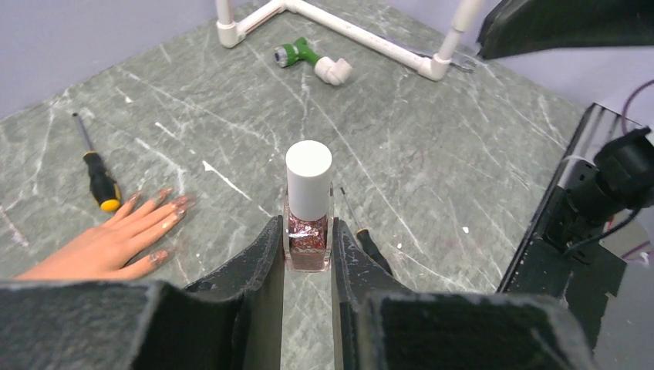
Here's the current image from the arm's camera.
- Ignore everything else; how wide is the white cap at (x=307, y=154)?
- roughly 1.5 centimetres
- Checking: how far is the screwdriver at (x=105, y=190) from the white cap at (x=307, y=154)?
- roughly 41.4 centimetres
- How far from the camera would you say the screwdriver at (x=105, y=190) is?
- roughly 41.9 centimetres
